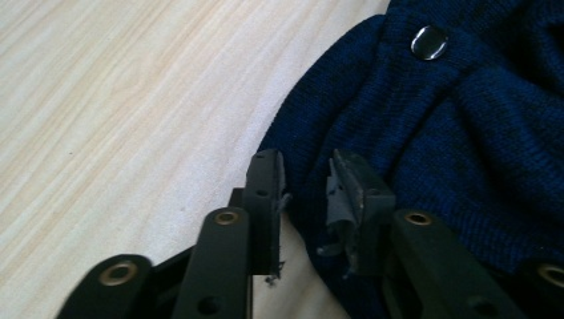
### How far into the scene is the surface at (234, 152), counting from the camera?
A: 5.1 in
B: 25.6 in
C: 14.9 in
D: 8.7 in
A: 5.1 in

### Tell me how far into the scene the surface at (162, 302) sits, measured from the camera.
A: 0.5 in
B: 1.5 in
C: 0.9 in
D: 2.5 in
D: 2.5 in

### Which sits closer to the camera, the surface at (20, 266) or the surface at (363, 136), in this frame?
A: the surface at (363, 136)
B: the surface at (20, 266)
A: the surface at (363, 136)

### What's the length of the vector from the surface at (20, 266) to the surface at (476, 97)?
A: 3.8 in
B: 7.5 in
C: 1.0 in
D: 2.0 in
B: 7.5 in

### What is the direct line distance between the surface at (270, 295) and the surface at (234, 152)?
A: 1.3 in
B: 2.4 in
B: 2.4 in

